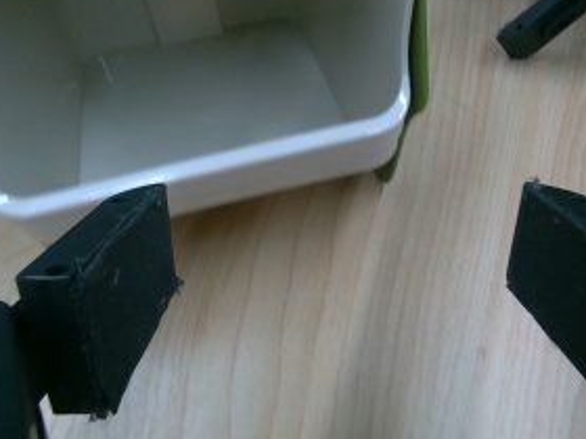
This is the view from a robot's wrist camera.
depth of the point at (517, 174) ~20.2cm.
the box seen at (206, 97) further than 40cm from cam No.
